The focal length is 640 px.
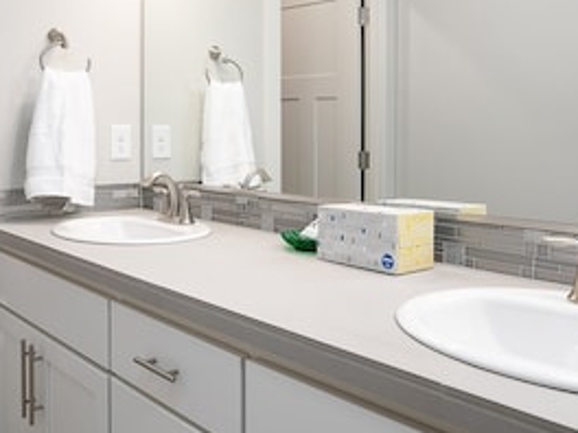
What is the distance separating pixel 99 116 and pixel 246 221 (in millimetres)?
678

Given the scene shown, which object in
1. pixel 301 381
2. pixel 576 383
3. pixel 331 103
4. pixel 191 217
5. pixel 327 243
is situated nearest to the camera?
pixel 576 383

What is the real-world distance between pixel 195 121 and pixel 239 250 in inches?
28.3

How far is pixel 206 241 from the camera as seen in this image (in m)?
1.64

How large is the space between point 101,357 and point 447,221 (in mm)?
767

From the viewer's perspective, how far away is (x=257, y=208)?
72.8 inches

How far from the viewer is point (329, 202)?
1.65 m

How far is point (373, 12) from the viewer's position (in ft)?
4.93

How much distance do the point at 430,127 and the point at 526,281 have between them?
0.39 metres

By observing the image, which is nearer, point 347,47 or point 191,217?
point 347,47

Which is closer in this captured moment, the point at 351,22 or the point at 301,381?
the point at 301,381

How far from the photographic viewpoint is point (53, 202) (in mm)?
2059

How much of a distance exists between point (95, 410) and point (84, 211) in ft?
2.87

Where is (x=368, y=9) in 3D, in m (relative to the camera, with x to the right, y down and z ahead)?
(0.19, -0.50, 1.51)

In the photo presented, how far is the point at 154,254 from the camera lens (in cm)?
143

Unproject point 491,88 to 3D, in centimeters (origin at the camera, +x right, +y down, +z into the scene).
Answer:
(41, -27, 132)

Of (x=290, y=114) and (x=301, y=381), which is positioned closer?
(x=301, y=381)

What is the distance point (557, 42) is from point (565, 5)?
0.23ft

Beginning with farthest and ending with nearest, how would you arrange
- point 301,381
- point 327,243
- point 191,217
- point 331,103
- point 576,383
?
point 191,217
point 331,103
point 327,243
point 301,381
point 576,383

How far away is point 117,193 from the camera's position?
219 cm

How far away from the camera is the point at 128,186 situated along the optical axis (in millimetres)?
2225

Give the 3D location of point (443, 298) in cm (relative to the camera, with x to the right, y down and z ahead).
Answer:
(24, 12, 104)

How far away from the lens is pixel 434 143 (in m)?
1.43
